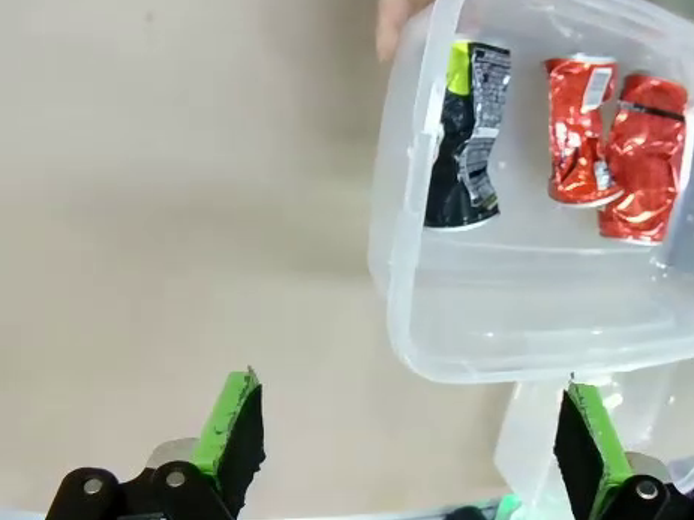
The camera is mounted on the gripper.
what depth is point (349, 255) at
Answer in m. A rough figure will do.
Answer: roughly 0.45 metres
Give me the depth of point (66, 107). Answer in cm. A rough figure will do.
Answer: roughly 35 centimetres
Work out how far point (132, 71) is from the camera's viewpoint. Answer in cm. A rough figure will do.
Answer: roughly 36 centimetres
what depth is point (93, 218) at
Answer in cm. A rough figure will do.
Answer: roughly 38 centimetres
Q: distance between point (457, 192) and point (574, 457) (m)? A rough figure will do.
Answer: roughly 0.21 metres
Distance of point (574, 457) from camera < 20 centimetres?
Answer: yep
